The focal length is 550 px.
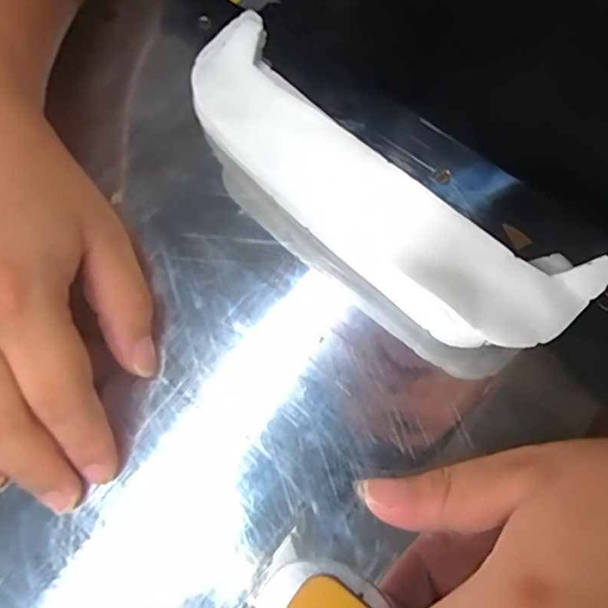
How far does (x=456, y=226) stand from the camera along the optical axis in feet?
0.742

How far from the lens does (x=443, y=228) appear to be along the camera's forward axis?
8.92 inches

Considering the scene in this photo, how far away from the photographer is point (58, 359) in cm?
20.7

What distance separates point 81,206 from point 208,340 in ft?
0.257

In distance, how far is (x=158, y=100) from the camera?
0.978 ft

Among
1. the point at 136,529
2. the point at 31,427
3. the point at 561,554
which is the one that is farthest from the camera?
the point at 136,529

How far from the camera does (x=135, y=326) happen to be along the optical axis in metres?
0.240

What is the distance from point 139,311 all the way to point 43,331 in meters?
0.045

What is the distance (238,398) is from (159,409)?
0.035m

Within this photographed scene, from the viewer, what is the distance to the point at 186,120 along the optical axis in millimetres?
295

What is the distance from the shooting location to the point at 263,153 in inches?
9.77

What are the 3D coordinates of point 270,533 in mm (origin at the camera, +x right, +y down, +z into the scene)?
(-14, 95, 232)

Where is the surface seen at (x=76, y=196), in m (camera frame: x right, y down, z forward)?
(-0.091, -0.043, 0.224)

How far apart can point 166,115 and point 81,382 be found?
15.4cm

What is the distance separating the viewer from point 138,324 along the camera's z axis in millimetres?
241

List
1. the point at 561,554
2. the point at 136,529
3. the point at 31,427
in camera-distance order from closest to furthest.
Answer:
the point at 561,554 → the point at 31,427 → the point at 136,529

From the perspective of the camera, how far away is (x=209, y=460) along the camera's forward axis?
24.4 cm

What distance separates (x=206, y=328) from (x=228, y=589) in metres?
0.110

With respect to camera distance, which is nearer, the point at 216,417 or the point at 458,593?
the point at 458,593

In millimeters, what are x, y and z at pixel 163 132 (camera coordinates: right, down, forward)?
(-74, -90, 293)

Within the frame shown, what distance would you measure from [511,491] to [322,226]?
13.1 cm

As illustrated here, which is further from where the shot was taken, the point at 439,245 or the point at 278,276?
the point at 278,276
